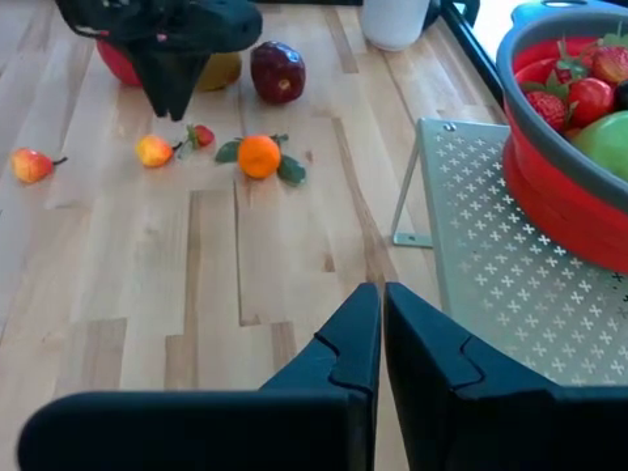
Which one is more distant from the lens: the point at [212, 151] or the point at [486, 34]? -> The point at [486, 34].
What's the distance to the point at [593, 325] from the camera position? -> Approx. 213 mm.
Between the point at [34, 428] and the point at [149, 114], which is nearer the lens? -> The point at [34, 428].
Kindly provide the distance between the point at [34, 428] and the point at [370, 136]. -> Approx. 496 mm.
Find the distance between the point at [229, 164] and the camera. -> Approx. 464 mm.
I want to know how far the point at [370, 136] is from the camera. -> Approx. 506 mm.
